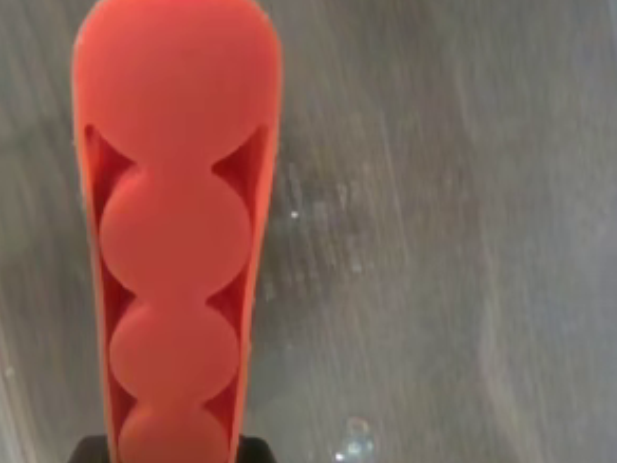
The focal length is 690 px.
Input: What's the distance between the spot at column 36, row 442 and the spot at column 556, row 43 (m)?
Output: Around 0.165m.
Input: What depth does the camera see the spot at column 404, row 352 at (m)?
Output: Around 0.185m.
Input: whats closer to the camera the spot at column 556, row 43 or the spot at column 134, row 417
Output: The spot at column 134, row 417.
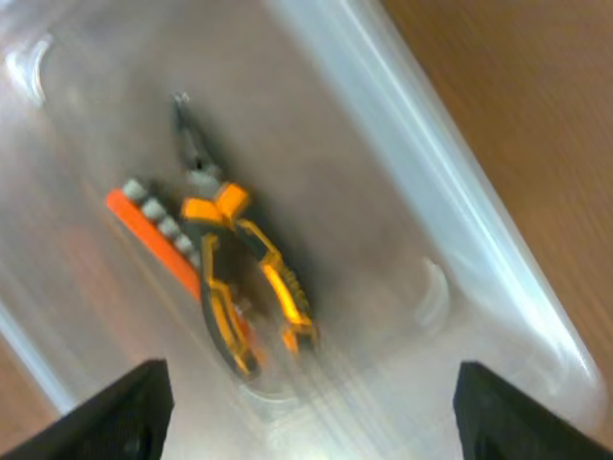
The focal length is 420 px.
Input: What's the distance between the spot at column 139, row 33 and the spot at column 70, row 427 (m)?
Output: Around 0.249m.
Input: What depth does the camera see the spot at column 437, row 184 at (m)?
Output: Around 0.245m.
